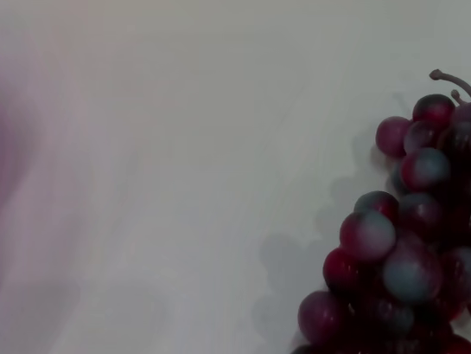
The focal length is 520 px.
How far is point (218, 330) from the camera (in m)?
0.196
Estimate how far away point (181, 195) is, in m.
0.216
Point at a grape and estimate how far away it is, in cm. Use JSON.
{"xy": [427, 256], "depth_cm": 15.7}
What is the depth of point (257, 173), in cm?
22.2
